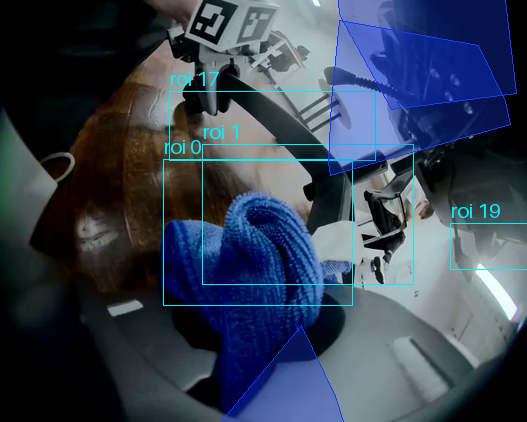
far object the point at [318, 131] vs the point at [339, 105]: The point at [318, 131]
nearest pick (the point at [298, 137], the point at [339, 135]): The point at [298, 137]
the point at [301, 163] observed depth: 22.5 cm
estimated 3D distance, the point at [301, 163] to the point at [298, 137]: 5.1 cm
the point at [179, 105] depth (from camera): 17.9 cm
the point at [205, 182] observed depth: 17.7 cm
